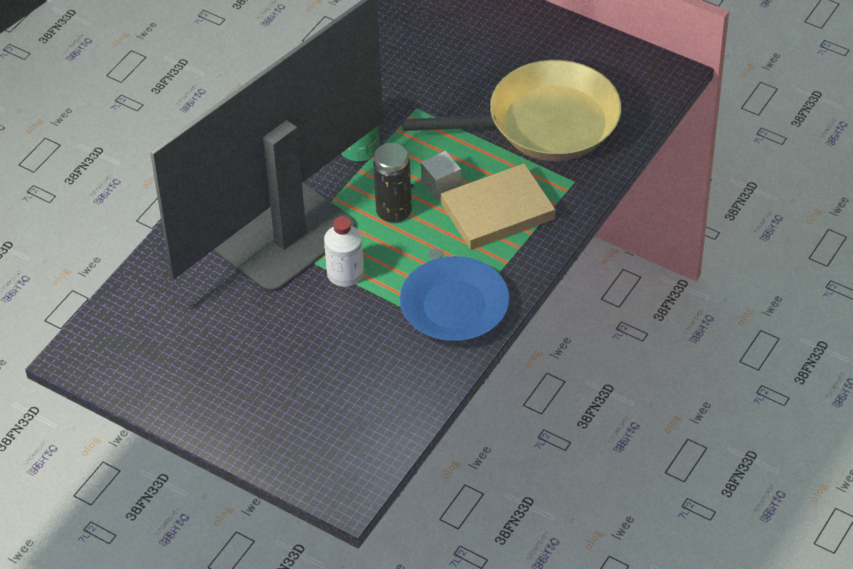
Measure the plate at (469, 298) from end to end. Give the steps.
Actual size ≈ 18.7 cm
Edge pixels: (400, 298), (508, 298)
Size in the image = 508 - 400 = 108 px
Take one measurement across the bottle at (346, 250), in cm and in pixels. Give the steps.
Actual size ≈ 6.4 cm
Edge pixels: (325, 252), (362, 250)
Size in the image = √((362 - 325)² + (252 - 250)²) = 37 px
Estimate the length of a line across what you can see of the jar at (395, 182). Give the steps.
Actual size ≈ 6.2 cm
Edge pixels: (374, 183), (409, 182)
Size in the image = √((409 - 374)² + (183 - 182)²) = 35 px
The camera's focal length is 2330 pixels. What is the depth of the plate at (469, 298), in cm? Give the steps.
Distance = focal length · actual size / size in the image = 2330 · 18.7 / 108 = 403.4 cm
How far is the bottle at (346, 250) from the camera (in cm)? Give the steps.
Distance = focal length · actual size / size in the image = 2330 · 6.4 / 37 = 403.0 cm
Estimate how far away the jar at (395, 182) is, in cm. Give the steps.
Distance = focal length · actual size / size in the image = 2330 · 6.2 / 35 = 412.7 cm
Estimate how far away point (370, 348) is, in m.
3.969
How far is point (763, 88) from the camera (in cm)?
521.1
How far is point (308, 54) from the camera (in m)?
3.875
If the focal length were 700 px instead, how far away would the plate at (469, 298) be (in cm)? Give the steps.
Distance = focal length · actual size / size in the image = 700 · 18.7 / 108 = 121.2 cm
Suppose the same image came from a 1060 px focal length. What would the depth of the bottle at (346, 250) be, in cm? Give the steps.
Distance = focal length · actual size / size in the image = 1060 · 6.4 / 37 = 183.4 cm
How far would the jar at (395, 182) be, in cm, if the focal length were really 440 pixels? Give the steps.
Distance = focal length · actual size / size in the image = 440 · 6.2 / 35 = 77.9 cm
